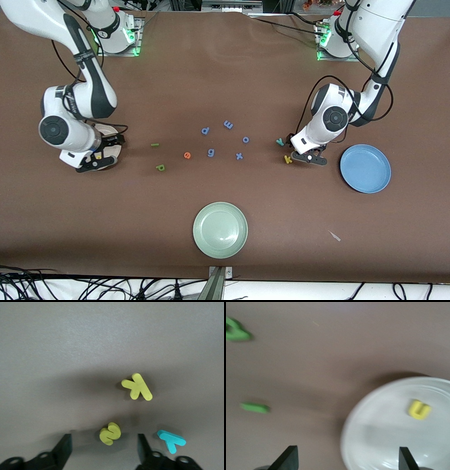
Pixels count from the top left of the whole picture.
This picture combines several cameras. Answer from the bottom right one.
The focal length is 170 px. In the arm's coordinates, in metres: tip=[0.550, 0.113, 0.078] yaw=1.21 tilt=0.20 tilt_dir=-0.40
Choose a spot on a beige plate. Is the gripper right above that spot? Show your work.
Beige plate: pixel (369, 458)
Going straight down, the gripper lands at: (352, 421)
Offset right in the picture ≈ 0.023 m
Offset up in the picture ≈ -0.075 m
Picture right, in the arm's axes = (cos(yaw), sin(yaw)) = (cos(1.21), sin(1.21)) = (0.353, 0.936)
Picture up, in the arm's axes = (-sin(yaw), cos(yaw)) = (-0.936, 0.353)
Move = offset right × picture right + offset up × picture up = 0.023 × (0.353, 0.936) + (-0.075) × (-0.936, 0.353) = (0.078, -0.005) m
Goal = tip + move = (0.550, 0.113) + (0.078, -0.005) = (0.628, 0.108) m
Distance to move = √(0.078² + (-0.005)²) = 0.078 m
Lined up (within 0.02 m)? 0.078 ≥ 0.02, so no
